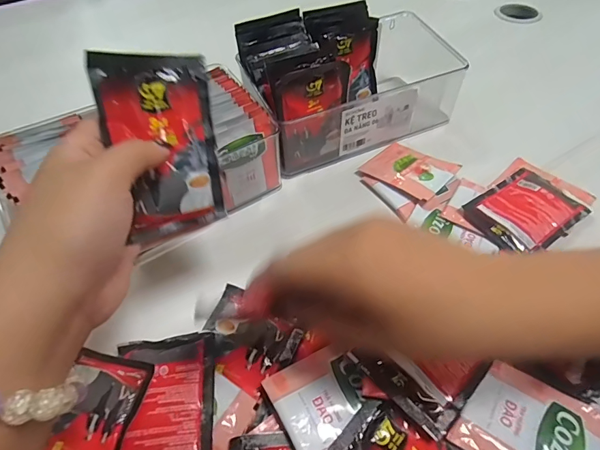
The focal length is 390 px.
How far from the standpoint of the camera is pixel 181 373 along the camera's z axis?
9.68 inches

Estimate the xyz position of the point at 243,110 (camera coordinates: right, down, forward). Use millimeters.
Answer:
(-48, -96, 325)

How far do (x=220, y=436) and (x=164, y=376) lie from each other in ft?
0.169

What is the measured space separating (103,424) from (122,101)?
18.5 centimetres

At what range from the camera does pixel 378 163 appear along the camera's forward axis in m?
0.376

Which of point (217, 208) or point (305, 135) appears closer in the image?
point (217, 208)

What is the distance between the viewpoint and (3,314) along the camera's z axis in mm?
148

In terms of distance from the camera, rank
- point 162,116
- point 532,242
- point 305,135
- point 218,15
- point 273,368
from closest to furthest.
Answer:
point 162,116, point 273,368, point 532,242, point 305,135, point 218,15

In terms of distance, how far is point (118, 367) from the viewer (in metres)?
0.245

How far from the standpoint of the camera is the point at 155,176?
0.226 meters

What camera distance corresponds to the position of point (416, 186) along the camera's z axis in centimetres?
35.0

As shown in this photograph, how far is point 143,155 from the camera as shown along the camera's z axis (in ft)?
0.650

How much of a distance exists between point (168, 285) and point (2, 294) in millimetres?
167

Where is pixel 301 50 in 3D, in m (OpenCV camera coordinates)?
(0.001, -0.159, 0.354)

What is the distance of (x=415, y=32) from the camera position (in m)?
0.445

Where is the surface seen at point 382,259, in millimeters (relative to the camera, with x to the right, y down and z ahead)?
(36, 15, 172)

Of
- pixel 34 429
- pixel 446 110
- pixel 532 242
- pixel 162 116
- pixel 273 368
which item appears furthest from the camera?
pixel 446 110

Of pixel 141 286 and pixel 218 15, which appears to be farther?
pixel 218 15

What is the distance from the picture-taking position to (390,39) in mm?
464

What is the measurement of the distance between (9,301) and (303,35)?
32.3 centimetres

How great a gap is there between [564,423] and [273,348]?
0.578ft

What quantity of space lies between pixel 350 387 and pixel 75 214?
181 mm

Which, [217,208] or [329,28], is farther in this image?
[329,28]
